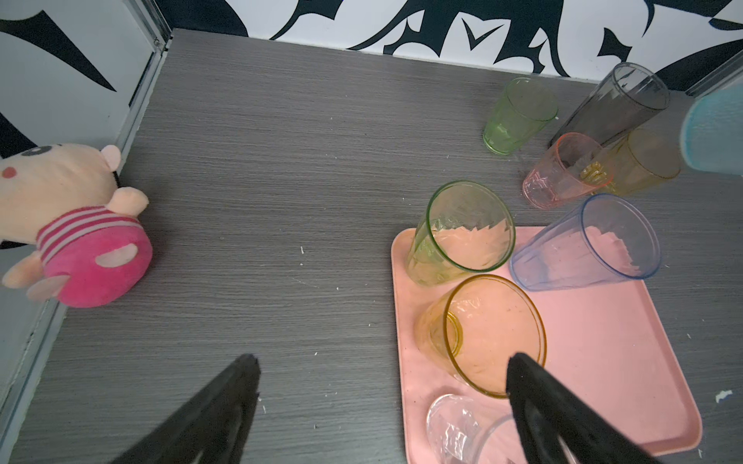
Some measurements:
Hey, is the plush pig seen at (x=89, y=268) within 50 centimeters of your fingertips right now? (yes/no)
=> yes
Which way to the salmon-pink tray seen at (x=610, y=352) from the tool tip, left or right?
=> right
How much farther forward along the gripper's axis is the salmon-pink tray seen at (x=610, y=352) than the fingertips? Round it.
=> 0.17 meters
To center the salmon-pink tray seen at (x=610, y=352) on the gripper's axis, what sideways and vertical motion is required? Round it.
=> right 0.31 meters, down 0.22 meters
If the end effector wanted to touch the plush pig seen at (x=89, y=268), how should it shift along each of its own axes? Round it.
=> left 0.27 meters, down 0.06 meters, forward 0.14 meters
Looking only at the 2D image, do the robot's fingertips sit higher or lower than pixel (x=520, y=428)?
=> higher
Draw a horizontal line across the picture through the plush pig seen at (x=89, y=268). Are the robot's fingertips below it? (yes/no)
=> yes
